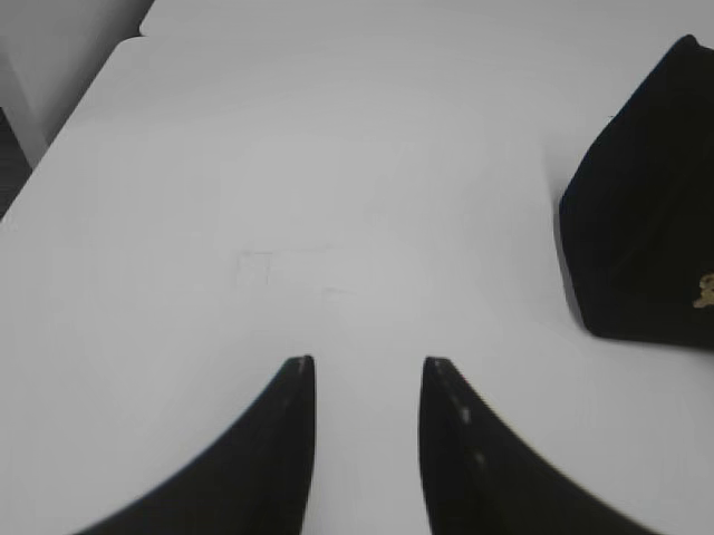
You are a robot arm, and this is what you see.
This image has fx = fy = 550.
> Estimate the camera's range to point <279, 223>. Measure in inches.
Roughly 17.3 in.
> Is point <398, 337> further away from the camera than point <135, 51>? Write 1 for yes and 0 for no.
0
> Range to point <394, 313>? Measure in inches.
Roughly 15.1 in.
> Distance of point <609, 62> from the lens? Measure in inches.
Roughly 24.9 in.
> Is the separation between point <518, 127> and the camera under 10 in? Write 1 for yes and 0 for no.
0
